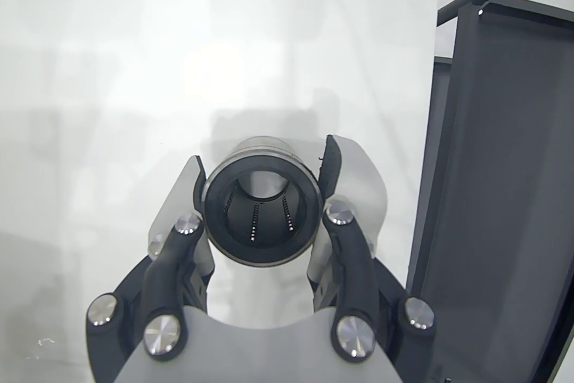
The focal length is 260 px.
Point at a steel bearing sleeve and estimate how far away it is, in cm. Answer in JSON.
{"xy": [262, 216], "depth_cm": 13.3}
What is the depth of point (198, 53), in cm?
15.2
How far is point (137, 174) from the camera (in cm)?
16.6
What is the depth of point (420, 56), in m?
0.156
